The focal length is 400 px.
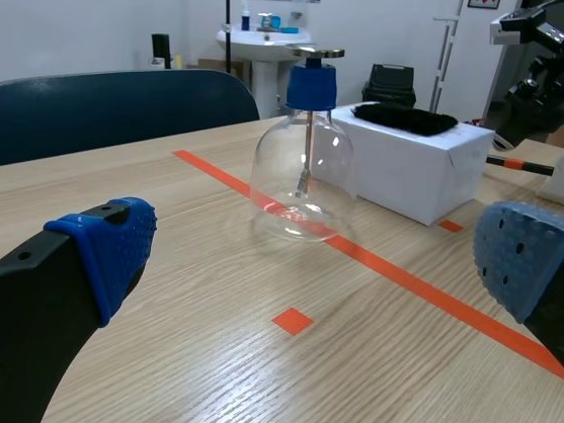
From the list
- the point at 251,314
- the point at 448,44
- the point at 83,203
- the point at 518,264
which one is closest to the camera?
the point at 518,264

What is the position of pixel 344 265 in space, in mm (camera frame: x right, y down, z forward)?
(50, 44, 321)

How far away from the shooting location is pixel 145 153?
0.516 m

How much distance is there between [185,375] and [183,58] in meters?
2.233

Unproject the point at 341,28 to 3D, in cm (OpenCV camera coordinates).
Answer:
(37.5, -115.1, 252.7)

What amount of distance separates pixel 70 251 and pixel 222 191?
0.349 m

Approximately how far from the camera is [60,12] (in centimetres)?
128.0

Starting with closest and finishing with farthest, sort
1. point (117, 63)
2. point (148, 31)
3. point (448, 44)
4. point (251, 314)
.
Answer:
point (251, 314) → point (117, 63) → point (148, 31) → point (448, 44)

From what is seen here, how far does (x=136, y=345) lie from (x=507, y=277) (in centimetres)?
20.4

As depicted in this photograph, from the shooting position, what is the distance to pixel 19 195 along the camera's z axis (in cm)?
38.6

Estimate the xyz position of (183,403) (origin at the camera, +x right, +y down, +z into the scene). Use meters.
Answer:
(-0.050, 0.098, 0.199)

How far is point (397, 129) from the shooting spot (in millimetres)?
403

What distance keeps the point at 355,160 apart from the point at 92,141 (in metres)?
0.366

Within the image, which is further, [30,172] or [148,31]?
[148,31]

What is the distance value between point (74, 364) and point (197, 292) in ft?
0.291

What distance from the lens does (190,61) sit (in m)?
2.256

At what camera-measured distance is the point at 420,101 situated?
8.843 feet

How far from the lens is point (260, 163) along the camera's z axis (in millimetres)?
335

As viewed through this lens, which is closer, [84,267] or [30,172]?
[84,267]

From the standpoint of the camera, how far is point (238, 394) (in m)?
0.207

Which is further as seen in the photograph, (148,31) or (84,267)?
(148,31)

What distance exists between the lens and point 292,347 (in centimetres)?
23.9

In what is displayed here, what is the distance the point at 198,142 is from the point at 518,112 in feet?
1.305
